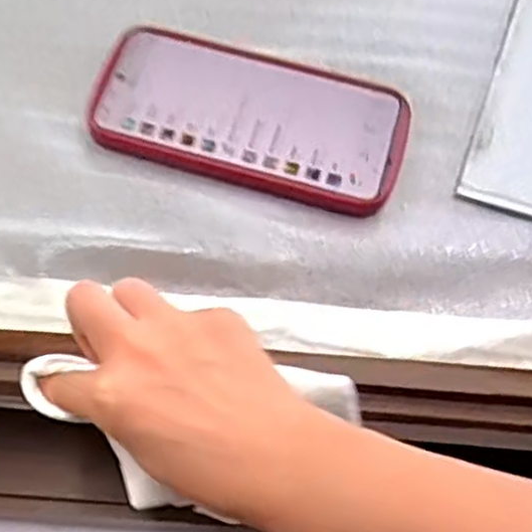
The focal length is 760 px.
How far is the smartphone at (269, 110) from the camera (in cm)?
41.5
